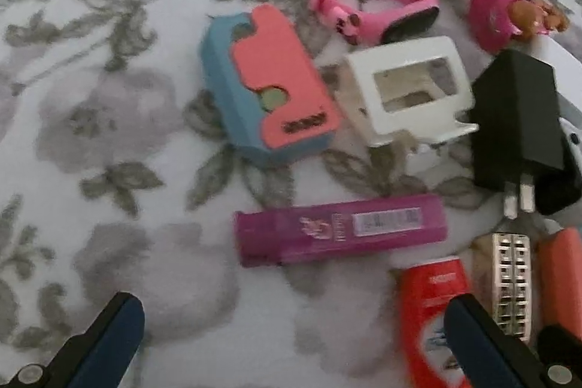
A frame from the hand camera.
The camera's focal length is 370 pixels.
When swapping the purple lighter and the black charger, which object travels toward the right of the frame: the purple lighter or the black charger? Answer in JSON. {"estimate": "the purple lighter"}
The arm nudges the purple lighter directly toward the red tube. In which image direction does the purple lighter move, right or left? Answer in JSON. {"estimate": "right"}
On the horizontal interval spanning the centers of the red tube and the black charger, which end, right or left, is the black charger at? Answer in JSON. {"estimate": "right"}
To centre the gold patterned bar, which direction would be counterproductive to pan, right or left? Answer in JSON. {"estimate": "left"}
